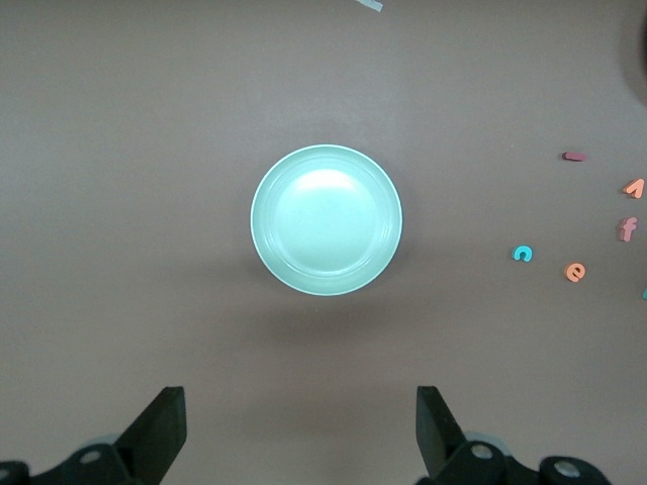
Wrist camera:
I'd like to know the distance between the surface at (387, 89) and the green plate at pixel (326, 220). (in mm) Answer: 189
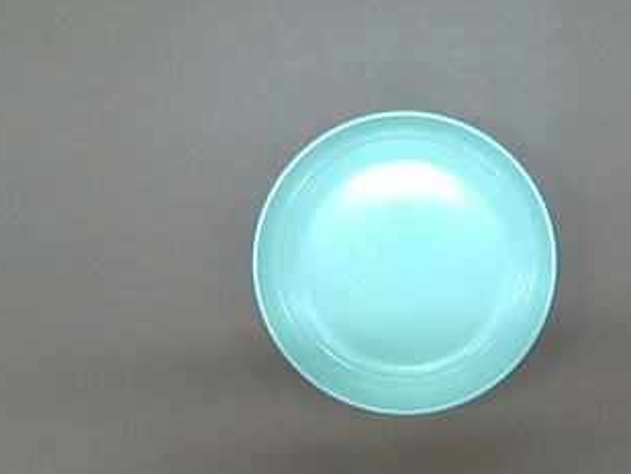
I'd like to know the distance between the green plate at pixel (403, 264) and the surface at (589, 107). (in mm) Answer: 162
